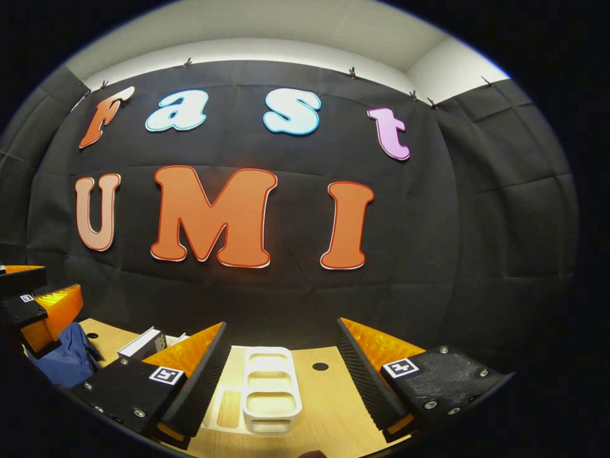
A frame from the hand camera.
- Tell me which of the spot at pixel (426, 249) and the books at (143, 343) sits nearer to the lens.
(a) the books at (143, 343)
(b) the spot at pixel (426, 249)
- (a) the books at (143, 343)
- Compute the norm of the vector from the books at (143, 343) to the spot at pixel (426, 249).
(a) 90.7 centimetres
(b) 44.8 centimetres
- (a) 90.7 centimetres
- Find the depth of the spot at pixel (392, 211).
(a) 94.6 centimetres
(b) 201.3 centimetres
(c) 138.0 centimetres
(d) 64.8 centimetres
- (d) 64.8 centimetres
- I'd like to know which is nearer the camera: the spot at pixel (438, 271) or the spot at pixel (138, 356).
(a) the spot at pixel (138, 356)
(b) the spot at pixel (438, 271)
- (a) the spot at pixel (138, 356)
- Give me the range from the camera to the spot at pixel (278, 214).
(a) 6.3 centimetres
(b) 26.7 centimetres
(c) 13.0 centimetres
(d) 55.0 centimetres
- (d) 55.0 centimetres
- Find which of the spot at pixel (264, 303) and the spot at pixel (400, 245) lies farther from the camera.
(a) the spot at pixel (400, 245)
(b) the spot at pixel (264, 303)
- (a) the spot at pixel (400, 245)
